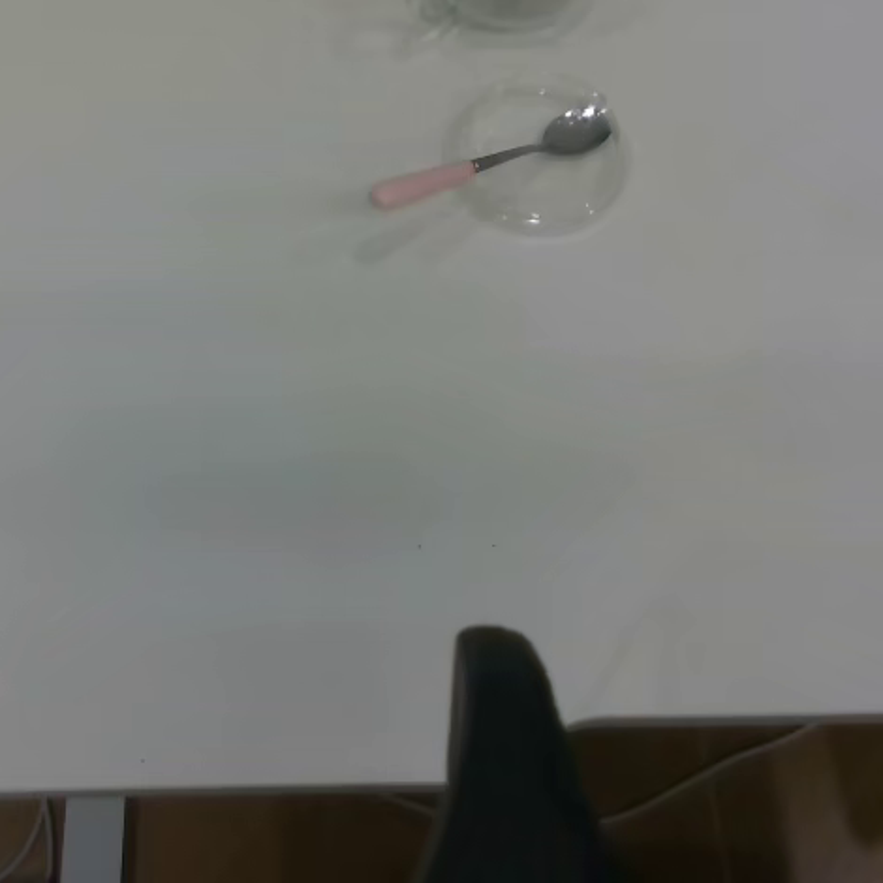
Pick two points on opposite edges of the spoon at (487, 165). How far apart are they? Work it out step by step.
Physical span ≈ 12.6 cm
Edges: (377, 207), (608, 120)
Span in the image = √((608 - 377)² + (207 - 120)²) = 247 px
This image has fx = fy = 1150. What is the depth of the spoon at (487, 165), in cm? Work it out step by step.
Depth = focal length × physical span / span in the image = 1150 × 12.6 / 247 = 58.7 cm
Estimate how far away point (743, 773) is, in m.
1.123
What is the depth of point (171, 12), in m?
0.615
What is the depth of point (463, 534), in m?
0.487
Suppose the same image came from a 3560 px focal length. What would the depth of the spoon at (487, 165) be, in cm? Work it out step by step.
Depth = focal length × physical span / span in the image = 3560 × 12.6 / 247 = 181.6 cm
